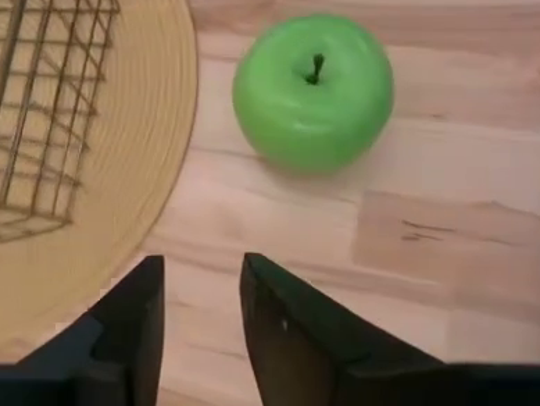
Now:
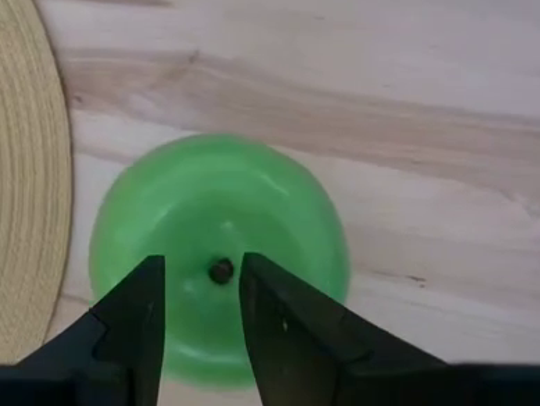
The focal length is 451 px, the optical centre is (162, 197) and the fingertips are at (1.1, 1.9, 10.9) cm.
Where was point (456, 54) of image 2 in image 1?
out of view
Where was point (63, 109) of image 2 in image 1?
[192, 31]
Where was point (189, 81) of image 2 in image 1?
[273, 10]
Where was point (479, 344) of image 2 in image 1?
[480, 155]
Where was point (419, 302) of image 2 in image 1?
[436, 130]
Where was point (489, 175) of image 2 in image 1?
[483, 44]
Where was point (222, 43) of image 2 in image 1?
out of view
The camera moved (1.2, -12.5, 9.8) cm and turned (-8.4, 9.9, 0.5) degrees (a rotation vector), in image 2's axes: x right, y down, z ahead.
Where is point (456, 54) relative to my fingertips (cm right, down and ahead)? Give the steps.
Same point in image 1: out of view, so can't triangulate
Depth by eye ≈ 18.3 cm
Right of the camera ≈ 12.1 cm
Down from the camera ≈ -5.9 cm
From the fingertips = (right, down, depth) - fingertips = (12.1, -5.9, 18.3) - (1.1, 1.9, 10.9) = (11.0, -7.8, 7.4) cm
Would closing now pinch that exact spot? no
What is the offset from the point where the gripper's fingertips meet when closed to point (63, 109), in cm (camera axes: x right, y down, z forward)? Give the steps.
Same point in image 1: (192, 31)
Lens distortion: small
Corrected for the turn = (192, 31) rotated by (8.4, -9.9, -0.5) degrees = (111, -50)
Parallax in y = -50 - 109 = -159 px
Pixels from centre = -50 - 197 = -247 px
Depth = (focal length * move down - pixels from centre * move ahead) / parallax = (451 * (-12.5) - (-247) * 9.8) / (-159) = (-5637.5 - (-2420.6)) / (-159) = -3216.9 / (-159) = 20.2 cm
Right of the camera = (x - centre x) * depth / focal length = (63 - 162) * 20.2 / 451 = -4.4 cm
Down from the camera = (y - centre y) * depth / focal length = (109 - 197) * 20.2 / 451 = -3.9 cm
From the fingertips = (right, down, depth) - fingertips = (-4.4, -3.9, 20.2) - (1.1, 1.9, 10.9) = (-5.5, -5.8, 9.3) cm
Would closing now pinch that exact spot? no
